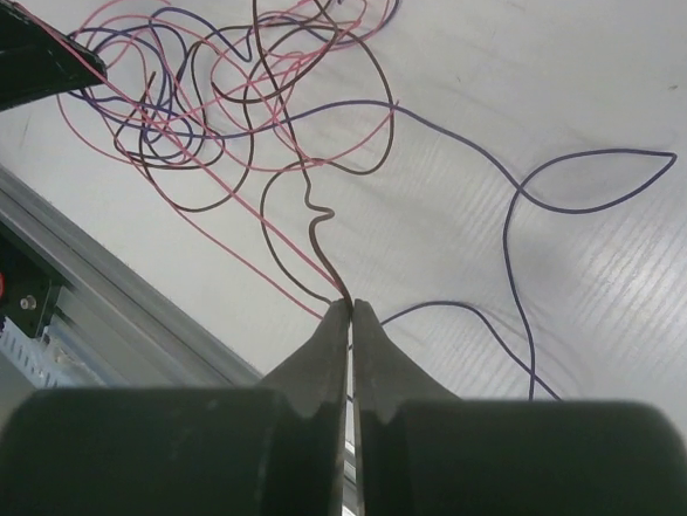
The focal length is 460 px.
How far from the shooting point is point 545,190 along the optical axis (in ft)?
0.767

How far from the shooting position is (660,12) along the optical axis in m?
0.208

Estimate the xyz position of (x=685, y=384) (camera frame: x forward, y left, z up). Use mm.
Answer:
(213, -166, -61)

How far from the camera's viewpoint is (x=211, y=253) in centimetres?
33.0

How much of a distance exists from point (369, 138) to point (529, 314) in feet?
0.447

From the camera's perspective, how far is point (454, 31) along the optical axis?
24.7 cm

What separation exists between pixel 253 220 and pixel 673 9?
0.256 m

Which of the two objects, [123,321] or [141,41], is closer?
[141,41]

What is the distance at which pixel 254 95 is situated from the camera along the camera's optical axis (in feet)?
0.995

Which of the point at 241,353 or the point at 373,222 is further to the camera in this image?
the point at 241,353

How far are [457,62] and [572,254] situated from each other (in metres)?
0.121

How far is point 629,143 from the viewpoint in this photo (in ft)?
0.712

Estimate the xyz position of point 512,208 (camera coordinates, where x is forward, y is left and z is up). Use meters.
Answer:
(0.241, -0.091, 0.027)

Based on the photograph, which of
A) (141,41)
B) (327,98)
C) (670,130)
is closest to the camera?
(670,130)

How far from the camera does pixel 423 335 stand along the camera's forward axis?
0.267 m

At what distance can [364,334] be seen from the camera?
0.369 ft

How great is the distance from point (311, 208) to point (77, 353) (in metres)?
0.270
